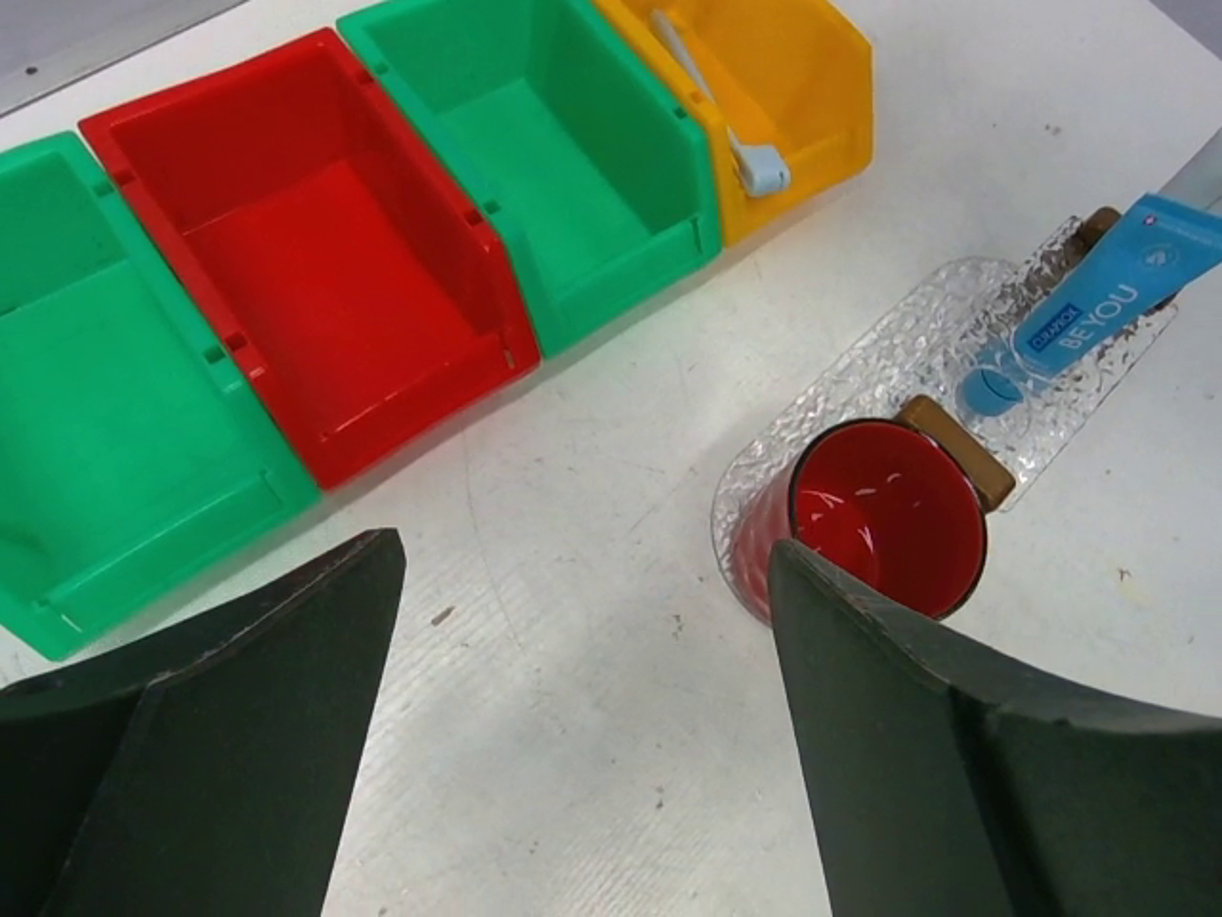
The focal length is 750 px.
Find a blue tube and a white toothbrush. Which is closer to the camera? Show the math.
Blue tube: at (1165, 243), depth ≈ 29.5 cm
White toothbrush: at (766, 176), depth ≈ 38.3 cm
Compare the depths: 29.5 < 38.3
Closer: blue tube
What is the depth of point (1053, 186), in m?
0.504
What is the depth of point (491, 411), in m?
0.387
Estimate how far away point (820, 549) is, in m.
0.381
